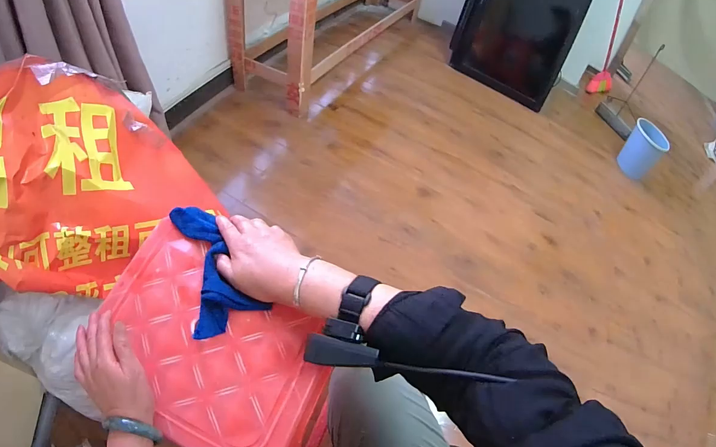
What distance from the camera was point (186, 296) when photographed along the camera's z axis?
0.407 meters

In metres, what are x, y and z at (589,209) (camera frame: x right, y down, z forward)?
(0.915, -0.036, 1.259)

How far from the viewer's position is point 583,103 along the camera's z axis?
1.653 metres

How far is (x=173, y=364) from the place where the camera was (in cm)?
35.9

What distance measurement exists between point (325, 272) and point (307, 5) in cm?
86.9

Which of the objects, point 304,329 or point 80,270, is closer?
point 304,329

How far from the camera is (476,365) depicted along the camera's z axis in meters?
0.293

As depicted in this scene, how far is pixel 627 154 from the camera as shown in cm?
129.9

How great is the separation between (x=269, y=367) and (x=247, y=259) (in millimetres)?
124

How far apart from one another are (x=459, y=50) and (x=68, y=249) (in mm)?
1751

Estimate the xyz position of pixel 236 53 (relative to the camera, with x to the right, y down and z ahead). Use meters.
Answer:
(-0.423, -0.581, 1.137)

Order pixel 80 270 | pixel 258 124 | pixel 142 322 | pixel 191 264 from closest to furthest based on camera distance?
pixel 142 322, pixel 191 264, pixel 80 270, pixel 258 124

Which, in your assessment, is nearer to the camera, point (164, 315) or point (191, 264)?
point (164, 315)

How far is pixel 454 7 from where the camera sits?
1.669 meters

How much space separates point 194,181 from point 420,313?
0.616 metres

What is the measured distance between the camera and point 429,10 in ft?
5.690

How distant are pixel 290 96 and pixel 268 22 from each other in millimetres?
360

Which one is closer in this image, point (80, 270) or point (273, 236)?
point (273, 236)

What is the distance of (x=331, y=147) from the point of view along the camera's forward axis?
123.7cm

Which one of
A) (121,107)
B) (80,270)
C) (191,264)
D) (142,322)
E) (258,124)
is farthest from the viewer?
(258,124)

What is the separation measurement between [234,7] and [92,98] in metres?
0.706

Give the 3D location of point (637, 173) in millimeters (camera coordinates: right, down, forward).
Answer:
(1293, -196, 1346)

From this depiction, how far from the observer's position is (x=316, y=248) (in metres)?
1.026
